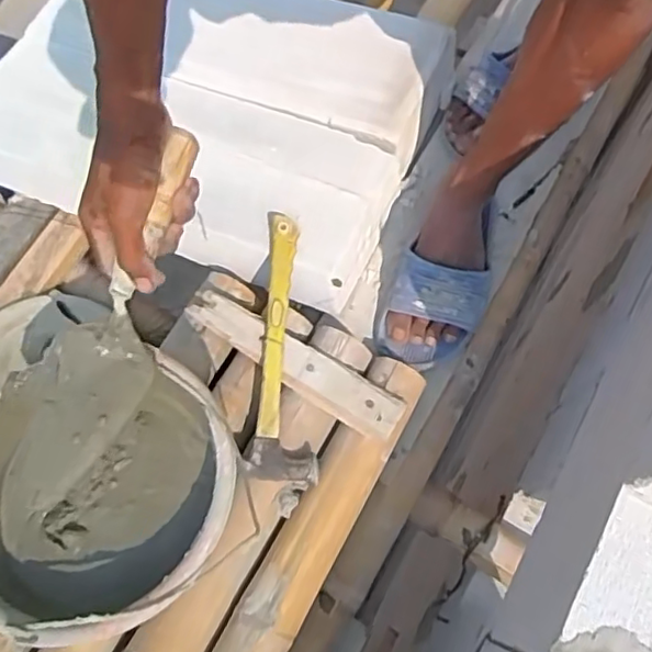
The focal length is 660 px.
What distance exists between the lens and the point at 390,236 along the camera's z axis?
85.2 centimetres

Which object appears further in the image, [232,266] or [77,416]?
[232,266]

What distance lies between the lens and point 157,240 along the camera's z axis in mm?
527

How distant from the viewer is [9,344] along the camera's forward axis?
895 millimetres

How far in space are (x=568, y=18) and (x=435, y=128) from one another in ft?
1.189

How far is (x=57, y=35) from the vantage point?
0.920m

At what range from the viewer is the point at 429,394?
30.49 inches

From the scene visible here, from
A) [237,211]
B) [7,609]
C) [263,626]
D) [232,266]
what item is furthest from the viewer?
[232,266]

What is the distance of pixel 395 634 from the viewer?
120.7cm

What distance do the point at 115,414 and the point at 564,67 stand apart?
18.65 inches

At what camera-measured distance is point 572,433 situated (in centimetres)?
70.9

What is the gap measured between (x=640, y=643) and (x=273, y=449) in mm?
363

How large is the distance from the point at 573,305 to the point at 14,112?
1.249m

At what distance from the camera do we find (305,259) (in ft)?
2.437

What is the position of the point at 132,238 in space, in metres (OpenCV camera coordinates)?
(-0.141, -0.064, 0.482)

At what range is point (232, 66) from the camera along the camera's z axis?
848 mm

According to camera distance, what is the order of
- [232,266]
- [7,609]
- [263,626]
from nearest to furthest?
1. [7,609]
2. [263,626]
3. [232,266]

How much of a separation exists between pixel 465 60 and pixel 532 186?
27.8 cm

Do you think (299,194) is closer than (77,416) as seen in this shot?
No

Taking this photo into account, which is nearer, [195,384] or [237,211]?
[195,384]

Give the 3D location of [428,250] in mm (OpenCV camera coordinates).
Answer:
(119, -87, 770)

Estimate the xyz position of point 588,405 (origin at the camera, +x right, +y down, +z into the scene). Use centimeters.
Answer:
(27.8, 8.4, 70.0)

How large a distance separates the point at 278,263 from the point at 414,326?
18.2 centimetres
